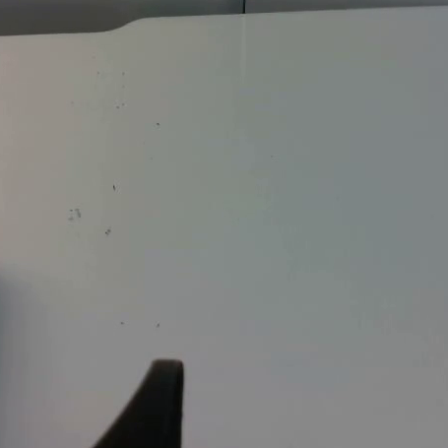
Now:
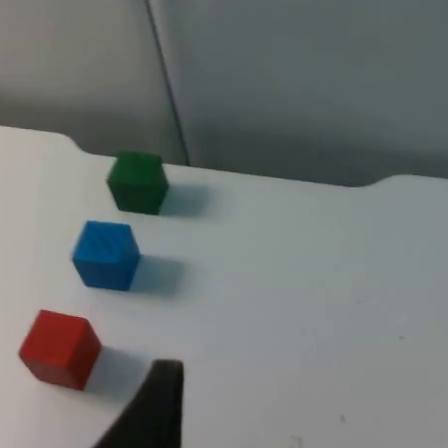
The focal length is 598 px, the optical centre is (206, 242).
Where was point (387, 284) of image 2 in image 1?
[143, 94]
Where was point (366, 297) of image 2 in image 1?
[127, 106]
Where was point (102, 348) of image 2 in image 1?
out of view
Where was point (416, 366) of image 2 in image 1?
[177, 142]
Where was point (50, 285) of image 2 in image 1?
out of view
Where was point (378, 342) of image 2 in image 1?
[142, 133]
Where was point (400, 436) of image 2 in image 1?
[170, 189]
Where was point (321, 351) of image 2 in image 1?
[92, 149]
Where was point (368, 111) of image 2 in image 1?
out of view
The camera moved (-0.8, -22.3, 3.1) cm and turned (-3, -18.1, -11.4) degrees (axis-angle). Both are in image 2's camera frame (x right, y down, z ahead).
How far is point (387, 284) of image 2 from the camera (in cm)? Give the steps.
Same point in image 1: (143, 94)
Lens distortion: small
With the camera's turn undone = (143, 94) rotated by (3, 18.1, 11.4) degrees = (369, 65)
Parallax in y = 65 − 284 = -219 px
Pixels from centre = 65 − 242 = -177 px
Depth = (focal length × move down − pixels from centre × move ahead) ÷ parallax = (598 × (-22.3) − (-177) × 3.1) ÷ (-219) = (-13335.4 − (-548.7)) ÷ (-219) = -12786.7 ÷ (-219) = 58.4 cm
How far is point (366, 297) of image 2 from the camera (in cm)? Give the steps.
Same point in image 1: (127, 106)
Lens distortion: small
With the camera's turn undone = (127, 106) rotated by (3, 18.1, 11.4) degrees = (350, 76)
Parallax in y = 76 − 297 = -221 px
Pixels from centre = 76 − 242 = -166 px
Depth = (focal length × move down − pixels from centre × move ahead) ÷ parallax = (598 × (-22.3) − (-166) × 3.1) ÷ (-221) = (-13335.4 − (-514.6)) ÷ (-221) = -12820.8 ÷ (-221) = 58.0 cm
